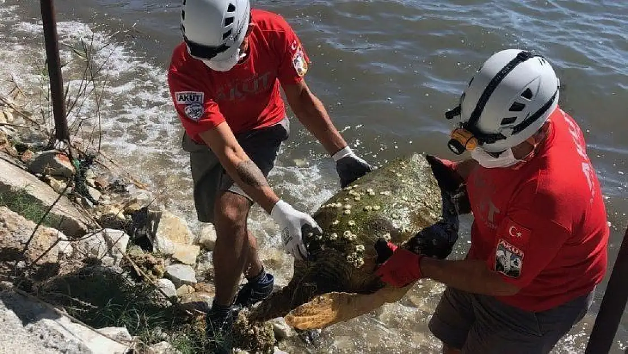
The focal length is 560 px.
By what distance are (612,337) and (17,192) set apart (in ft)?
11.5

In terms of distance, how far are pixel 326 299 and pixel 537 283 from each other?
972 millimetres

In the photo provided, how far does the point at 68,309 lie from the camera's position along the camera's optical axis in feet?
9.76

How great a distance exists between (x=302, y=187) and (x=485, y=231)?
309 centimetres

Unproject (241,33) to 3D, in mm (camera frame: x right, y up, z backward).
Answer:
(-403, 802, -3154)

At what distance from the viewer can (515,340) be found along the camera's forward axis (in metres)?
2.66

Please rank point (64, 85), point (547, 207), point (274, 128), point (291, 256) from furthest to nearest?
point (64, 85) → point (291, 256) → point (274, 128) → point (547, 207)

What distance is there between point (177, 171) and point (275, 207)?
111 inches

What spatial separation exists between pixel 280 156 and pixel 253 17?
106 inches

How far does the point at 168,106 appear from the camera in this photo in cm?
690

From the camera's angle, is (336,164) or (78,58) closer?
(336,164)

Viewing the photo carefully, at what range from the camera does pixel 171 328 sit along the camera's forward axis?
338cm

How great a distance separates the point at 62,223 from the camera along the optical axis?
3.70m

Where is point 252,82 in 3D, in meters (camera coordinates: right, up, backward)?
(-0.38, 0.57, -3.43)

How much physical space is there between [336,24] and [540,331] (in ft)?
23.4

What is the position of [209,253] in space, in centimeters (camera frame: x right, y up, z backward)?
(-84, -61, -451)

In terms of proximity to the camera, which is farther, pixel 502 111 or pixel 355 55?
pixel 355 55

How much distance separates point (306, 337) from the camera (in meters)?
3.80

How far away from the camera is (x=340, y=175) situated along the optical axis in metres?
3.76

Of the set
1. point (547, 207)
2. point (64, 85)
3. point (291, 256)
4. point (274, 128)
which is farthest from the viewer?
point (64, 85)

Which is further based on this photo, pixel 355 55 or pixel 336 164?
pixel 355 55

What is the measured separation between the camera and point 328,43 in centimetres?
836

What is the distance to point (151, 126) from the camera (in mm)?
6422
